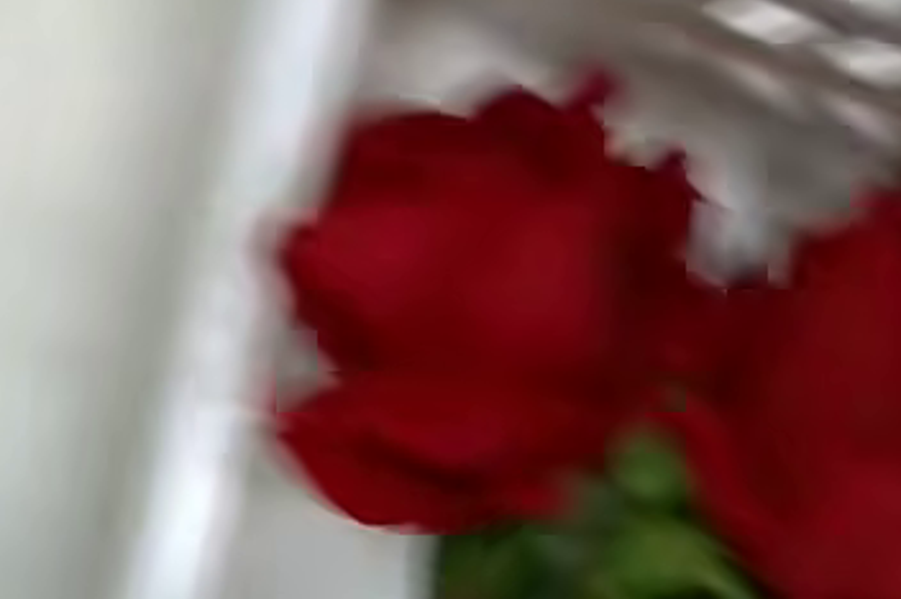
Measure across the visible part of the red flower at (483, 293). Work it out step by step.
Physical span ~ 7.7 cm
Opposite edges: (477, 522), (490, 97)
Span in the image = sqrt((490 - 477)**2 + (522 - 97)**2) = 425 px
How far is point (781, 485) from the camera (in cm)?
14.3
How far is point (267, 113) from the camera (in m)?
0.177
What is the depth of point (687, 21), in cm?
19.4
